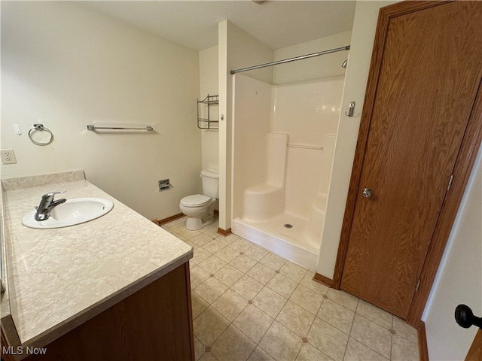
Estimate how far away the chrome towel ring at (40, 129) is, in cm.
156.7
